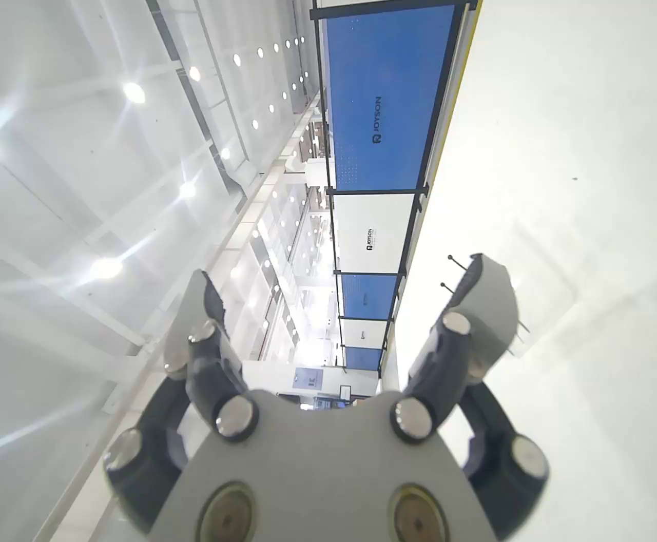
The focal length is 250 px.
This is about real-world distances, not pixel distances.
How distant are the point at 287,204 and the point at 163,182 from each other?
10.342ft

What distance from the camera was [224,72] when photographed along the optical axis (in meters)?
3.832

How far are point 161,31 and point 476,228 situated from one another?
4.417 m

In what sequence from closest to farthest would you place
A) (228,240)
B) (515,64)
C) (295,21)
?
(515,64) < (228,240) < (295,21)

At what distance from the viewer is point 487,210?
10.87 inches

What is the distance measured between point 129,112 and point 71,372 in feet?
9.270

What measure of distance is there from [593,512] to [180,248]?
4012 mm

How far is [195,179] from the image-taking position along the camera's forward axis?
345.9cm

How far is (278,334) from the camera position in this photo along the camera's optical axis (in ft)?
19.183

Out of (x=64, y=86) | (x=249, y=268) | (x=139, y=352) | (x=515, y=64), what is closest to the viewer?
(x=515, y=64)

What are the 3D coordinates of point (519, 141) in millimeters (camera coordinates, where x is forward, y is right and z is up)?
(217, 177, 111)

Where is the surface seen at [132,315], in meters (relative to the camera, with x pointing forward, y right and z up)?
(2.806, -2.445, -0.688)

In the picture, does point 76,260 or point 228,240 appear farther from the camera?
point 228,240

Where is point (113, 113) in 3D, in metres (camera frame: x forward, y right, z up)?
(2.397, -2.299, 1.551)

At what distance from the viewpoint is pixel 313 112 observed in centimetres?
621.6

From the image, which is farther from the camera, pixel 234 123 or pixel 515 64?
pixel 234 123

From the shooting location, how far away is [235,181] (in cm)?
442.8

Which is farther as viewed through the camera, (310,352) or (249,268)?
(310,352)

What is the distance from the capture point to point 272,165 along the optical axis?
5.535 meters

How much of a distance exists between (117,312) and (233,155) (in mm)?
3078

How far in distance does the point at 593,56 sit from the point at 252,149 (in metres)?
5.357

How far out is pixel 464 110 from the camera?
1.020 ft

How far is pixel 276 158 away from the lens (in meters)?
5.607
